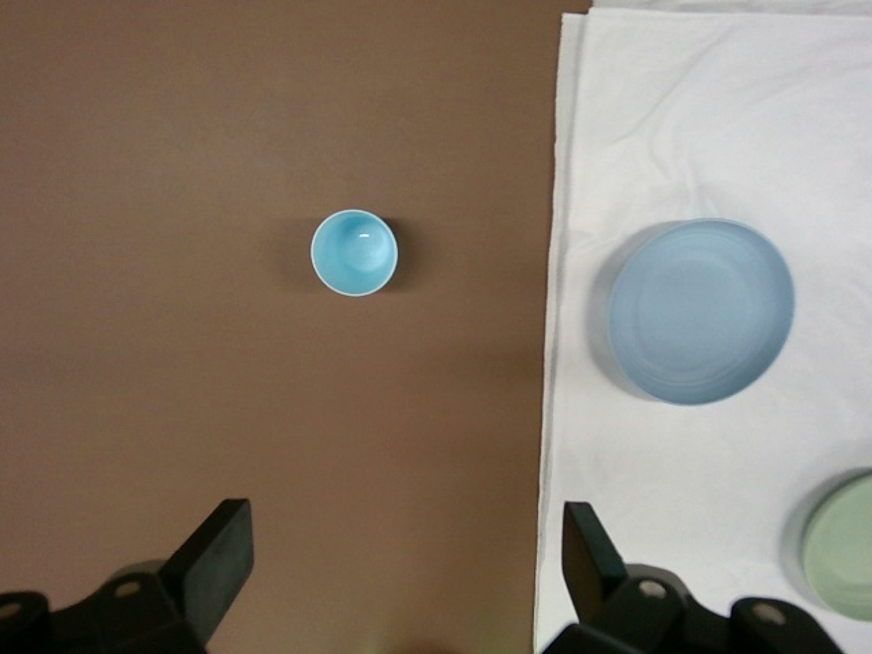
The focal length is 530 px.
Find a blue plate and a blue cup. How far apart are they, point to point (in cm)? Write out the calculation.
Blue plate: at (702, 312), depth ≈ 56.2 cm
Blue cup: at (356, 251), depth ≈ 54.3 cm
Gap in the image plane ≈ 37.2 cm
Depth gap = 56.2 - 54.3 = 1.9 cm
Distance = √(gap in the image plane² + depth gap²) = √(37.2² + 1.9²) = 37.2 cm
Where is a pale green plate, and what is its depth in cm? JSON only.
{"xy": [844, 544], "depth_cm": 63.4}
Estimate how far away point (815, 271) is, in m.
0.561
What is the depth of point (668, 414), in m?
0.593
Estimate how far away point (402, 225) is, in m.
0.545
